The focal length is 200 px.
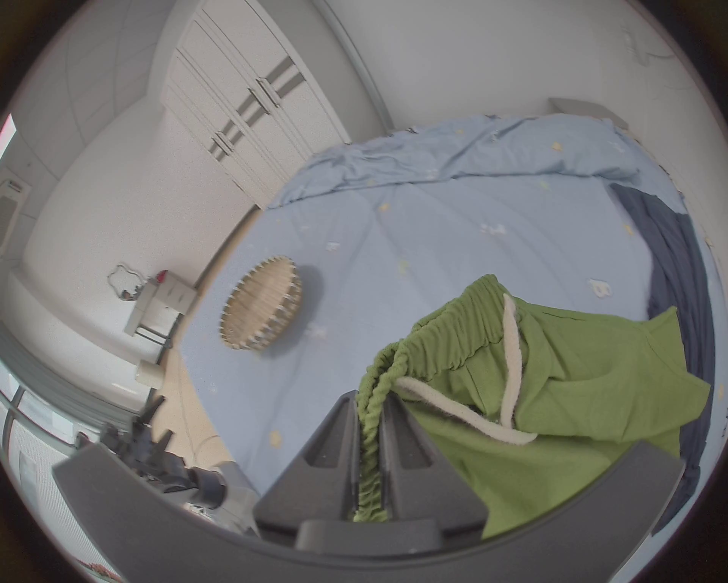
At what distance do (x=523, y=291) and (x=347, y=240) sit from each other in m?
0.426

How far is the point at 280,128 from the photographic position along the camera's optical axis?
1049 millimetres

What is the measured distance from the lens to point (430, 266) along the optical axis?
0.367 m

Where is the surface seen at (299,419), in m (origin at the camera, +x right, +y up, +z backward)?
(-0.119, -0.240, -0.321)

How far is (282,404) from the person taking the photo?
1.160ft

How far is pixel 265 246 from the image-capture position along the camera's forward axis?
0.788 metres

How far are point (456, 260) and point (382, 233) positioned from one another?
0.202 metres

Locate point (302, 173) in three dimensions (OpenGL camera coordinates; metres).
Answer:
(-0.337, 0.663, -0.975)

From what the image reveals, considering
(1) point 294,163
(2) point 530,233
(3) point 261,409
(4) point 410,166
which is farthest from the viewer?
(1) point 294,163

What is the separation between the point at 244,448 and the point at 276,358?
0.230m

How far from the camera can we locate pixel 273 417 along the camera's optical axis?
34.4 centimetres

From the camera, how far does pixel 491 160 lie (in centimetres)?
40.6

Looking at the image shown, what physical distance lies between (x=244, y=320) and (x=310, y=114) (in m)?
1.232

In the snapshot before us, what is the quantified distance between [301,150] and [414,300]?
1450 millimetres

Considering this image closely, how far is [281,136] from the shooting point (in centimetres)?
111.4

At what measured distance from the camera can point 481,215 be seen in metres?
0.372

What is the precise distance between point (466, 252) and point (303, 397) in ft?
1.371

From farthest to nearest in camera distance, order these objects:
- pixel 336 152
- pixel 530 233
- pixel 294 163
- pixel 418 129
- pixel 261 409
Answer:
1. pixel 294 163
2. pixel 336 152
3. pixel 418 129
4. pixel 261 409
5. pixel 530 233

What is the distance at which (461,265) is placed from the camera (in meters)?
0.337

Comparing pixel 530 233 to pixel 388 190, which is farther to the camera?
pixel 388 190

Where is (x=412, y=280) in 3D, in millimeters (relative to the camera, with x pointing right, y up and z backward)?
(94, 22, -369)

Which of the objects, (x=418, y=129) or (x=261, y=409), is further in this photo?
(x=418, y=129)
